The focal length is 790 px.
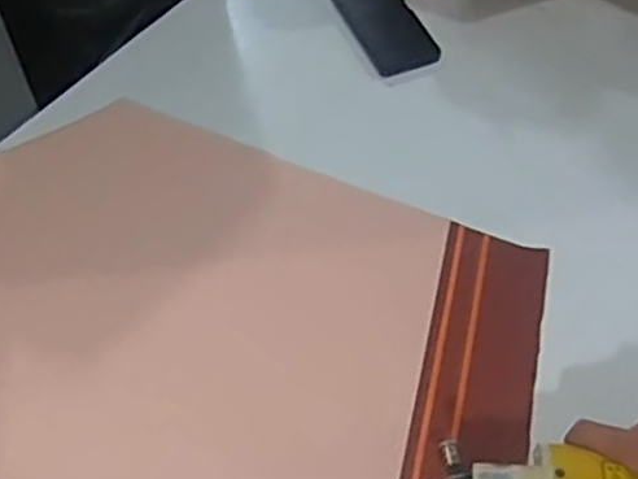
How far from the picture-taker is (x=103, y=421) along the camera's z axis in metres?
0.669

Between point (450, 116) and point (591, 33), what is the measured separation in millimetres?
213

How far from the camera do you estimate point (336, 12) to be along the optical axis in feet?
3.206

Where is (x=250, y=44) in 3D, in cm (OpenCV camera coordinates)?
(-8.3, -23.7, 97.0)

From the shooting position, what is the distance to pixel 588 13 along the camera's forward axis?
3.127ft

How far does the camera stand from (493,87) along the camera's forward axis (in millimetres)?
886

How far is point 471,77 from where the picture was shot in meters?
0.892

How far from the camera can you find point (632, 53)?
0.908 m

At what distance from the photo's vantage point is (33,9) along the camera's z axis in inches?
34.22

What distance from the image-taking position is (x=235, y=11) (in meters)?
0.992

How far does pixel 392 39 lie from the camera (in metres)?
0.947

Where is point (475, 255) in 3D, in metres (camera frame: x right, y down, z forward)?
(0.152, 0.016, 0.768)

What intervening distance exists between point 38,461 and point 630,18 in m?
0.813

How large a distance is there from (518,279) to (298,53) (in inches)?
15.34

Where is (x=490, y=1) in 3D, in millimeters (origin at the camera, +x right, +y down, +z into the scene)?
(215, -296, 995)
